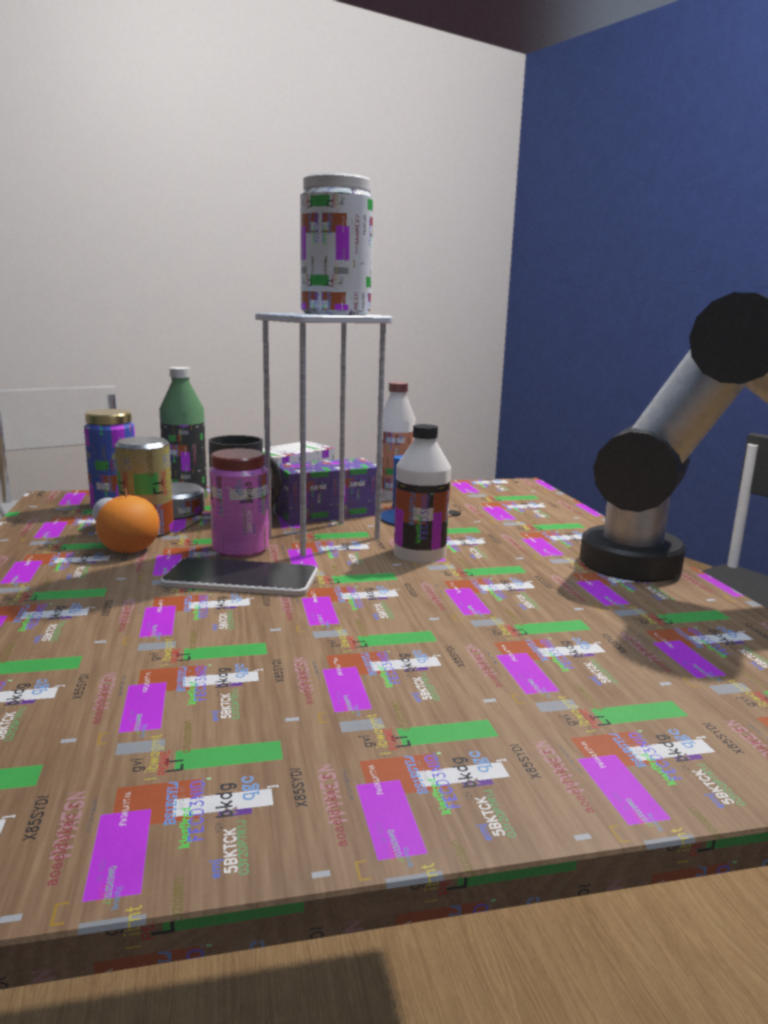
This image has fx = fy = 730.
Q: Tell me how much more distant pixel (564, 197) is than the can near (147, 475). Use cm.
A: about 303.1 centimetres
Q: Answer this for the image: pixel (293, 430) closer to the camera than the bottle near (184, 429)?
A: no
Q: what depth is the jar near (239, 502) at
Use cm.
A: about 85.6 centimetres
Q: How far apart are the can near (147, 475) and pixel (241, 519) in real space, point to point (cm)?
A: about 14.8 centimetres
